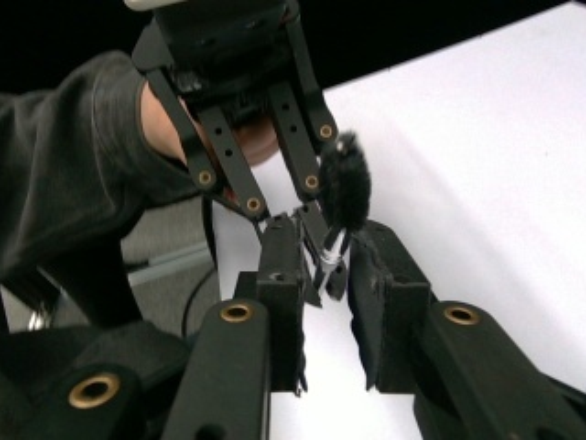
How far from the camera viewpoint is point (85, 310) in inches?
18.57

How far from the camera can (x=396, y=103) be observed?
449mm

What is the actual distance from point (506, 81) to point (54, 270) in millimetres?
525

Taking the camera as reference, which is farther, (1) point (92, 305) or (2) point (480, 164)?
(1) point (92, 305)

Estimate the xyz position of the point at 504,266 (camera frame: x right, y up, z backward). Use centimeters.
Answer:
(14.1, -3.1, -26.6)

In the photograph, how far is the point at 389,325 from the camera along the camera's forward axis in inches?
3.09

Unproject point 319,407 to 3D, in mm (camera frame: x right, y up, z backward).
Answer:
(15, -110, -232)

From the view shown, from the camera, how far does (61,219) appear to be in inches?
11.68

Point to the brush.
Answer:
(343, 197)

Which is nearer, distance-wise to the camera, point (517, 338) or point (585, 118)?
point (517, 338)

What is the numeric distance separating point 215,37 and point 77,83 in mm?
167

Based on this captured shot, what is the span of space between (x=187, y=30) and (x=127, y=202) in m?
0.182

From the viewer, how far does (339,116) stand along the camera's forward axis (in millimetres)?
461

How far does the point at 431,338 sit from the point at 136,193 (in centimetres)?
27.1

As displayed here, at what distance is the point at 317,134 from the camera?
0.171m

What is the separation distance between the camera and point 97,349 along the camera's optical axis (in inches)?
12.59

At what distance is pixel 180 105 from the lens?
6.76 inches

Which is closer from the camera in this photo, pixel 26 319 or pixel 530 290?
pixel 530 290
